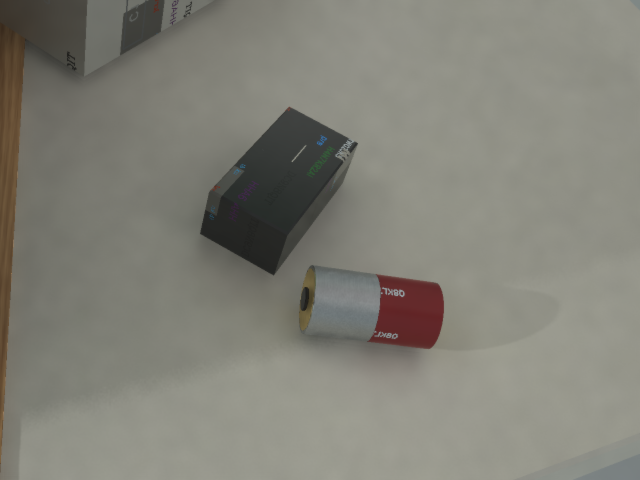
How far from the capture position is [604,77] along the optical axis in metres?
0.48

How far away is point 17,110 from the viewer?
13.30 inches

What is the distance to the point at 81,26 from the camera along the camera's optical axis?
0.34m

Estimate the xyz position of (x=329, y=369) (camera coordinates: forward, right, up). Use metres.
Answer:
(0.296, 0.004, -0.048)

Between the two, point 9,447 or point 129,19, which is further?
point 129,19

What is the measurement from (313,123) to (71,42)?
0.11 meters

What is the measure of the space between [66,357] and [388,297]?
0.378 ft

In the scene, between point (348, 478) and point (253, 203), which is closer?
point (348, 478)

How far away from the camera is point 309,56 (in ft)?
1.38

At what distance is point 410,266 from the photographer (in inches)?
13.40

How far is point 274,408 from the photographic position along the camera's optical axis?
279mm

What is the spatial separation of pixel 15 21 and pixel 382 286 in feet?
0.70

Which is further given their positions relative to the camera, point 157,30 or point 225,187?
point 157,30

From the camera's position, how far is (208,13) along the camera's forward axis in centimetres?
42.3

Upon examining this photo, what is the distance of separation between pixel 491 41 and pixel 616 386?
236 millimetres

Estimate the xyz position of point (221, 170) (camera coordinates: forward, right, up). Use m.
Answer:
(0.349, -0.043, 0.031)

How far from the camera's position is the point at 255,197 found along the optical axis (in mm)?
306
